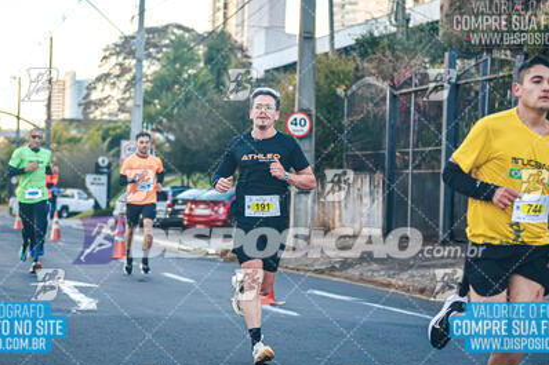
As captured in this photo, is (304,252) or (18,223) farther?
(18,223)

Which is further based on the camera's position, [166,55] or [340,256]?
[166,55]

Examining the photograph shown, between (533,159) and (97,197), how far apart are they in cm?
3669

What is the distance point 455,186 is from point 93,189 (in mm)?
32389

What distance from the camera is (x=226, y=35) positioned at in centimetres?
6838

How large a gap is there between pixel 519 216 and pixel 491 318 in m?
0.57

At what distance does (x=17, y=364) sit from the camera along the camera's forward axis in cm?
636

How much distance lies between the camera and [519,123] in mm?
5062

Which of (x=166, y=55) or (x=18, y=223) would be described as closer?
(x=18, y=223)

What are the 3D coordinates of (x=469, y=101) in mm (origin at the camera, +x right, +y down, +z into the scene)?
(3666, -1527, 17489)

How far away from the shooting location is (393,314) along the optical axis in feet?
33.0

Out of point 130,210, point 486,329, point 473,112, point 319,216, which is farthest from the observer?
point 319,216

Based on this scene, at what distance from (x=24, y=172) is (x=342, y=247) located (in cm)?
857

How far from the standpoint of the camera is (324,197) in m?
25.1

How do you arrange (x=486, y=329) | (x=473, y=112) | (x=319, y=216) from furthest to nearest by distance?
1. (x=319, y=216)
2. (x=473, y=112)
3. (x=486, y=329)

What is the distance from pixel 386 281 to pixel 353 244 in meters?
5.88

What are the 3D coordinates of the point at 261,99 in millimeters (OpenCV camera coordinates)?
(-97, -610, 6834)

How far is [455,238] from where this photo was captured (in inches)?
696

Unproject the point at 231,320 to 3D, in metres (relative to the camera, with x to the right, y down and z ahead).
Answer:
(-0.42, 1.34, 8.95)

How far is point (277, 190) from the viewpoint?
6936mm

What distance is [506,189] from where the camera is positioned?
4871 millimetres

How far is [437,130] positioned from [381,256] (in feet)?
11.2

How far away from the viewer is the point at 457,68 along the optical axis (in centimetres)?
1772
